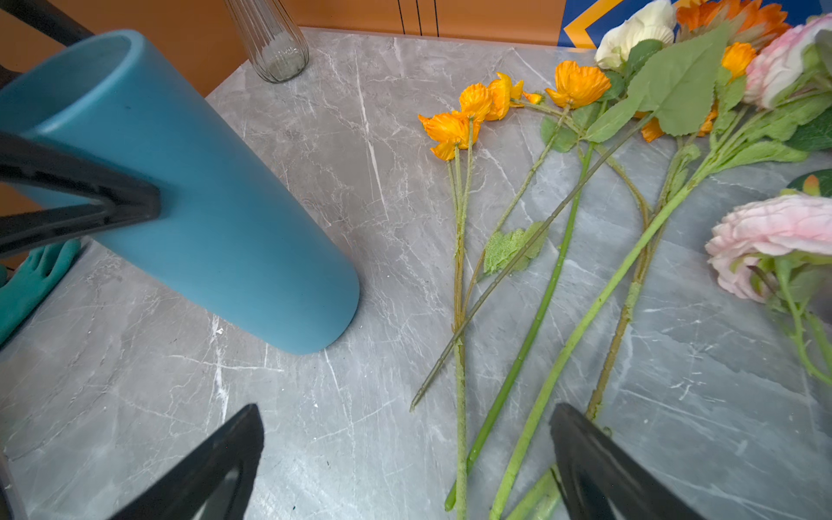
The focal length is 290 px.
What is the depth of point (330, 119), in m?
0.44
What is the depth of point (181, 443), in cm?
25.6
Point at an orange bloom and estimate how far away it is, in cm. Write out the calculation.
Pixel: (582, 83)
Edge pixels: (555, 75), (599, 97)
Size in pixels = sqrt((599 - 555)^2 + (97 - 75)^2) = 49 px
Actual size: about 5.1 cm
Depth = focal length * actual size / size in pixels = 290 * 5.1 / 49 = 30.2 cm
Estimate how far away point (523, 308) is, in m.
0.25
